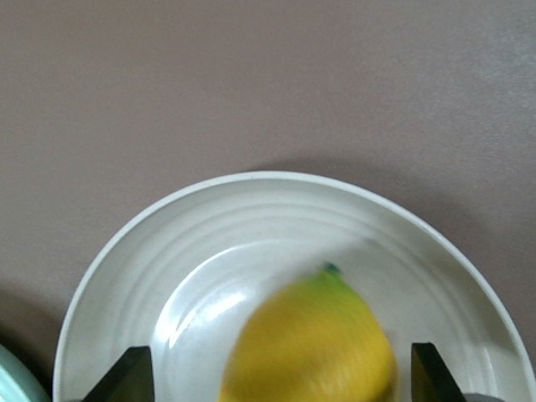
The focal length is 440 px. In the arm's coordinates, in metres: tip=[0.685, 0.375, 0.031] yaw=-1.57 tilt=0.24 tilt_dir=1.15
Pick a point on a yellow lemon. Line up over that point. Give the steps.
Yellow lemon: at (308, 371)
Where the gripper would land: (283, 350)
Offset right in the picture ≈ 0.014 m
Offset up in the picture ≈ 0.002 m
Picture right, in the arm's axes = (cos(yaw), sin(yaw)) = (cos(-1.57), sin(-1.57)) = (0.001, -1.000)
Picture up, in the arm's axes = (-sin(yaw), cos(yaw)) = (1.000, 0.001)
Move = offset right * picture right + offset up * picture up = 0.014 * (0.001, -1.000) + 0.002 * (1.000, 0.001) = (0.002, -0.014) m
Target = tip + move = (0.685, 0.375) + (0.002, -0.014) = (0.687, 0.361) m
Distance to move = sqrt(0.002^2 + (-0.014)^2) = 0.014 m
Lined up to begin with (within 0.02 m)? 0.014 < 0.02, so yes
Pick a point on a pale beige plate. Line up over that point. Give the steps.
Pale beige plate: at (245, 249)
Where the gripper would land: (283, 350)
Offset right in the picture ≈ -0.021 m
Offset up in the picture ≈ 0.035 m
Picture right, in the arm's axes = (cos(yaw), sin(yaw)) = (cos(-1.57), sin(-1.57)) = (0.001, -1.000)
Picture up, in the arm's axes = (-sin(yaw), cos(yaw)) = (1.000, 0.001)
Move = offset right * picture right + offset up * picture up = -0.021 * (0.001, -1.000) + 0.035 * (1.000, 0.001) = (0.035, 0.021) m
Target = tip + move = (0.685, 0.375) + (0.035, 0.021) = (0.720, 0.396) m
Distance to move = sqrt(0.035^2 + 0.021^2) = 0.041 m
Lined up to begin with (within 0.02 m)? 0.041 >= 0.02, so no
